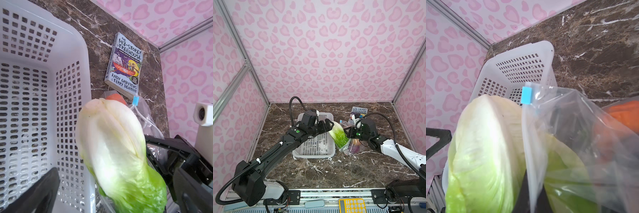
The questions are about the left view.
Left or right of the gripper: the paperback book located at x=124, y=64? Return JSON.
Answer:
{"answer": "right"}
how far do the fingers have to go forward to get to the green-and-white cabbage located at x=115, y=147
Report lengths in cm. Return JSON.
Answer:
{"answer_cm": 3.9}
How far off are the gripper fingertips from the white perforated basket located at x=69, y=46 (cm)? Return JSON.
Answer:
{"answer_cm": 22.1}
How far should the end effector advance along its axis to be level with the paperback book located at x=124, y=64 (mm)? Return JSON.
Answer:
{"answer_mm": 377}
